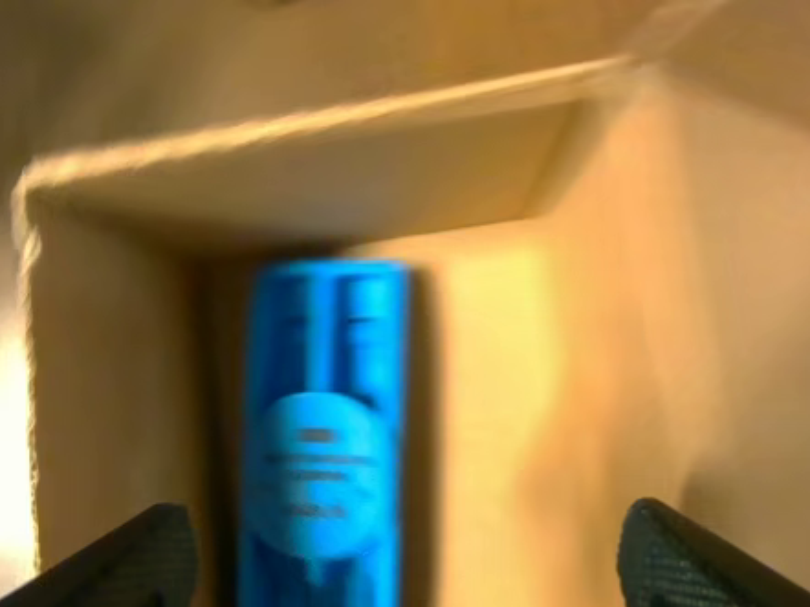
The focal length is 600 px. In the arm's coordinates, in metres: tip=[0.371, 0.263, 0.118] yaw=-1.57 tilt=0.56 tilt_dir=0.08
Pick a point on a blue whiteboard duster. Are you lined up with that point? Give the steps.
Blue whiteboard duster: pixel (327, 332)
Going straight down, the gripper lands at: (419, 467)
Gap right in the image ~ -0.031 m
Gap up in the image ~ 0.047 m
Image right, in the arm's axes = (cos(yaw), sin(yaw)) = (cos(-1.57), sin(-1.57)) = (0.001, -1.000)
Image up, in the arm's axes = (-sin(yaw), cos(yaw)) = (1.000, 0.001)
Move = gap right * image right + gap up * image up = -0.031 * (0.001, -1.000) + 0.047 * (1.000, 0.001) = (0.047, 0.031) m
New position = tip + move = (0.371, 0.263) + (0.047, 0.031) = (0.418, 0.294) m
Distance to move = sqrt(0.047**2 + 0.031**2) = 0.056 m
Lined up (within 0.02 m)? 0.056 >= 0.02, so no
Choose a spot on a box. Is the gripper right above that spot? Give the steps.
Box: pixel (567, 272)
Going straight down, the gripper lands at: (419, 467)
Gap right in the image ~ 0.054 m
Gap up in the image ~ 0.071 m
Image right, in the arm's axes = (cos(yaw), sin(yaw)) = (cos(-1.57), sin(-1.57)) = (0.001, -1.000)
Image up, in the arm's axes = (-sin(yaw), cos(yaw)) = (1.000, 0.001)
Move = gap right * image right + gap up * image up = 0.054 * (0.001, -1.000) + 0.071 * (1.000, 0.001) = (0.071, -0.054) m
New position = tip + move = (0.371, 0.263) + (0.071, -0.054) = (0.442, 0.209) m
Distance to move = sqrt(0.071**2 + (-0.054)**2) = 0.089 m
Lined up (within 0.02 m)? 0.089 >= 0.02, so no
